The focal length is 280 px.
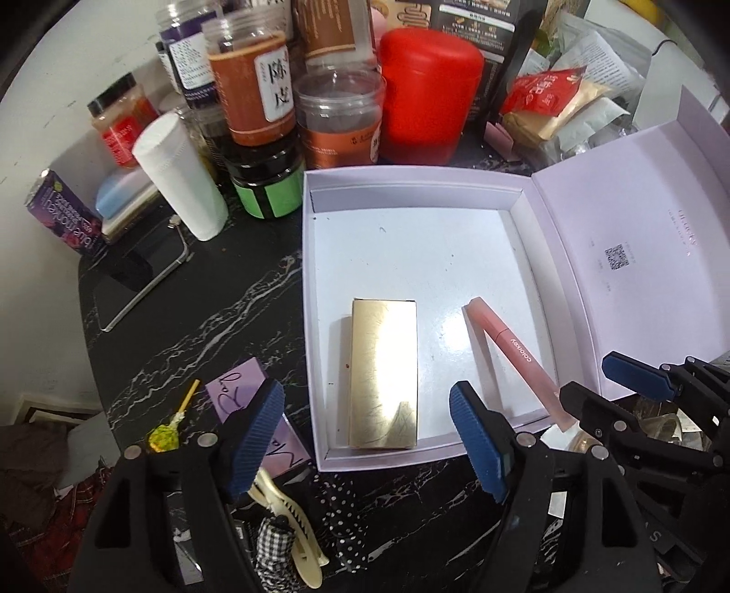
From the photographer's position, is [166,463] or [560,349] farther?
[560,349]

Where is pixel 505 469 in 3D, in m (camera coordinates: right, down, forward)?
(0.041, 0.047, 0.064)

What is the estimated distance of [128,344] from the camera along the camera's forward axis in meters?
0.210

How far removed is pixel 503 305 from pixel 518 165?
8.81 inches

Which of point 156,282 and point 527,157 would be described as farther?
point 527,157

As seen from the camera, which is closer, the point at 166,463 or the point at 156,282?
the point at 166,463

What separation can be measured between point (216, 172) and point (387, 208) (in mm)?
195

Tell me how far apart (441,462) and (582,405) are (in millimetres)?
126

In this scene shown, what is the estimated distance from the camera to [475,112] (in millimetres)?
278

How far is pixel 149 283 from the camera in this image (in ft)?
0.745

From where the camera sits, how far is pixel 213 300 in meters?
0.230

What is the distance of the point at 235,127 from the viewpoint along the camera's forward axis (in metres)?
0.170

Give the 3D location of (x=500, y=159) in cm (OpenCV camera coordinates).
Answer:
(18.5, -20.2, 30.8)

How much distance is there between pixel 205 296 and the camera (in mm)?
231

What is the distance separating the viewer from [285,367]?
0.704ft

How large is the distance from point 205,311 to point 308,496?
0.182 meters

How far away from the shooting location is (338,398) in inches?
8.05

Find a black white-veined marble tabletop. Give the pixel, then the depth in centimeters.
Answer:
(192,310), 22.6 centimeters
